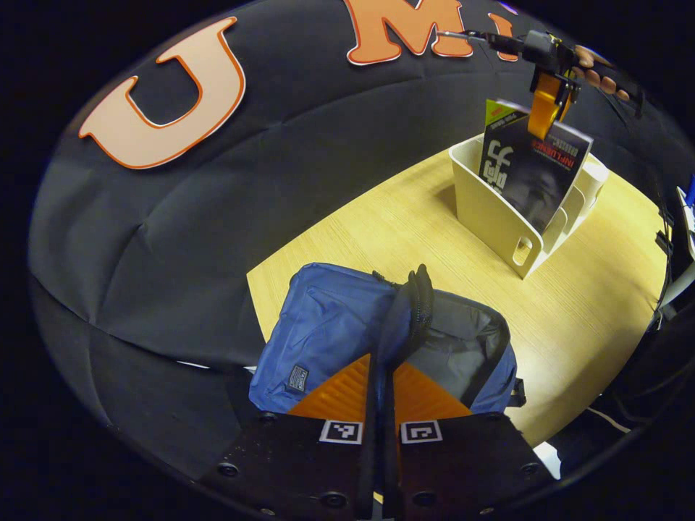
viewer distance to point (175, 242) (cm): 43.3
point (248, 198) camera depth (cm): 46.7
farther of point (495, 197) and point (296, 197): point (296, 197)
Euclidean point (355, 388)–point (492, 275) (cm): 41.4
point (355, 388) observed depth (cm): 9.8
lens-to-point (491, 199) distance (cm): 31.2
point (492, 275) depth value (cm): 39.6
